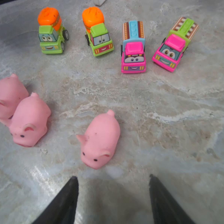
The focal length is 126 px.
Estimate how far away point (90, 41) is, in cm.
16.5
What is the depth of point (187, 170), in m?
0.113
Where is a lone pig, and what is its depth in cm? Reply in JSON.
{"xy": [99, 139], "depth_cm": 10.6}
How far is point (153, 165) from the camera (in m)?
0.117
